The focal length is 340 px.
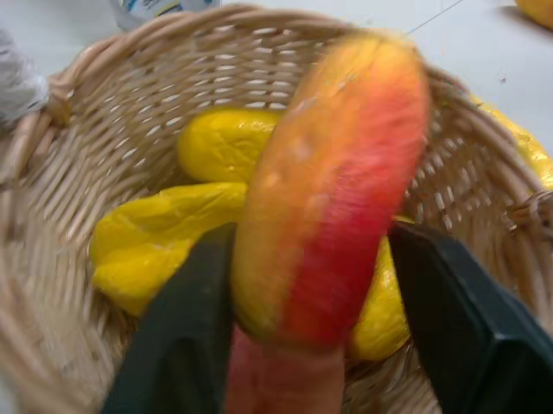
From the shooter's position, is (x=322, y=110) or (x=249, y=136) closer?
(x=322, y=110)

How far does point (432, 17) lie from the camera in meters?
0.404

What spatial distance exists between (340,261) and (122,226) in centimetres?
12.6

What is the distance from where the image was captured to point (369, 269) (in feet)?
0.244

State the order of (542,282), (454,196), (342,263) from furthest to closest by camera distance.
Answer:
(454,196)
(542,282)
(342,263)

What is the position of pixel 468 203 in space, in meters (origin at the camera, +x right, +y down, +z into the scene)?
(0.092, -0.003, 0.161)

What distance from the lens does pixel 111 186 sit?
18.4 centimetres

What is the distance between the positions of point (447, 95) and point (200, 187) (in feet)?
0.406

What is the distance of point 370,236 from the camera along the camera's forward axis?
0.071 metres

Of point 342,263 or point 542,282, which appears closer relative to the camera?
point 342,263

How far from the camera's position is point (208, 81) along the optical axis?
0.617ft

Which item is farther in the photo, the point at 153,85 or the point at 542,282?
the point at 153,85

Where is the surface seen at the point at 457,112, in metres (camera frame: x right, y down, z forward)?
(0.083, -0.044, 0.154)

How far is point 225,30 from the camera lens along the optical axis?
0.171 m

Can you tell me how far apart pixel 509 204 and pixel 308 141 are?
10.8cm

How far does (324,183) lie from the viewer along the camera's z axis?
0.222 ft

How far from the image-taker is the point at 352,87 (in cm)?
7.4

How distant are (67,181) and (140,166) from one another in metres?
0.049

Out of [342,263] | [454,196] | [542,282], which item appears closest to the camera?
[342,263]

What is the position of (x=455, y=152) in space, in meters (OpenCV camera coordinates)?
(0.088, -0.027, 0.165)

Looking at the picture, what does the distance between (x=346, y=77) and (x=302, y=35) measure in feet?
0.377

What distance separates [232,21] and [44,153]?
106mm

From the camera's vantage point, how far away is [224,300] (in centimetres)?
6.6
